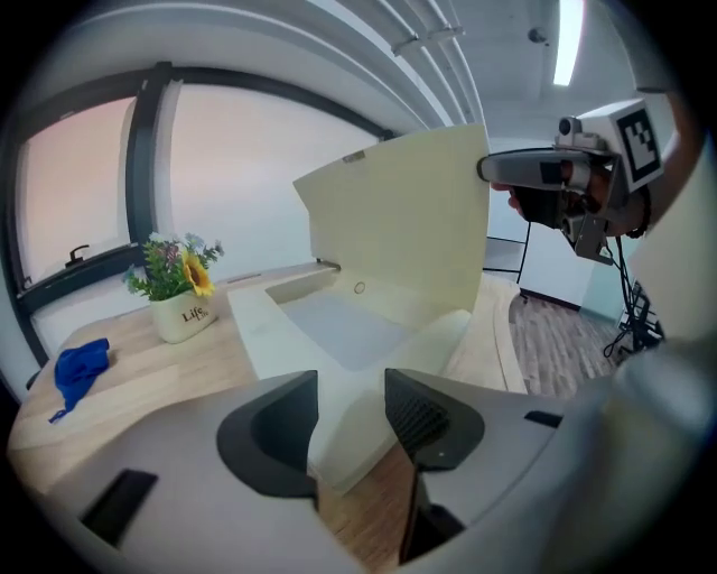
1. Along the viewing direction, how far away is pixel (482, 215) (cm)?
14.9 centimetres.
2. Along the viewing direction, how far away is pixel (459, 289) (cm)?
21.9 centimetres.
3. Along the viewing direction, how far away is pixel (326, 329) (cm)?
27.3 centimetres.
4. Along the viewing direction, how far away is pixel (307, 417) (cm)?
8.4 centimetres.
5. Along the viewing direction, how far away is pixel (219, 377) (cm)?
16.3 centimetres.
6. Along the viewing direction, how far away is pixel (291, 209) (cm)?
91.6 centimetres.
